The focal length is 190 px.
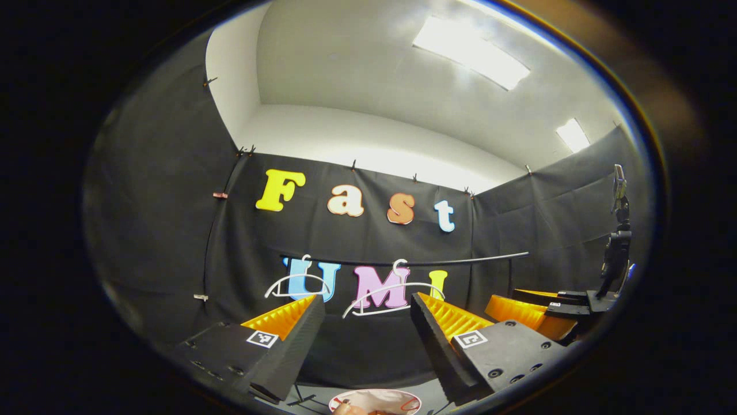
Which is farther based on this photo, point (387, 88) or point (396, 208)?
point (387, 88)

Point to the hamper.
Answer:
(397, 397)

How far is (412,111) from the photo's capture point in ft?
6.424

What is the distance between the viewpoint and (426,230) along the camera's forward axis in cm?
122.0

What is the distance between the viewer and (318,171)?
1.206m

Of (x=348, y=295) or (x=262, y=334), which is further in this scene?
(x=348, y=295)

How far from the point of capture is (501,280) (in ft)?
3.099

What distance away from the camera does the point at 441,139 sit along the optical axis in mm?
2115

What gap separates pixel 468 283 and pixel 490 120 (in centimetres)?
215.7

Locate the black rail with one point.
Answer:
(460, 261)

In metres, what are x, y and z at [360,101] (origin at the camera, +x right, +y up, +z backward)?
(-0.101, 1.543, -1.939)

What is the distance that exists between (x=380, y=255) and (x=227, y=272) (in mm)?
945

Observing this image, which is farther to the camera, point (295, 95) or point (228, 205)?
point (295, 95)

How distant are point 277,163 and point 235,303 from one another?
1.075 metres

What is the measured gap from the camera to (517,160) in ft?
7.167

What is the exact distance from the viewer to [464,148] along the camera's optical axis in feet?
6.967

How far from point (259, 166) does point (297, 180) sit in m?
0.324

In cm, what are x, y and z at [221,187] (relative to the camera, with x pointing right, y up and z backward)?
(-95.1, 17.1, -91.2)

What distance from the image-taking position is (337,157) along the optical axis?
1.699 meters
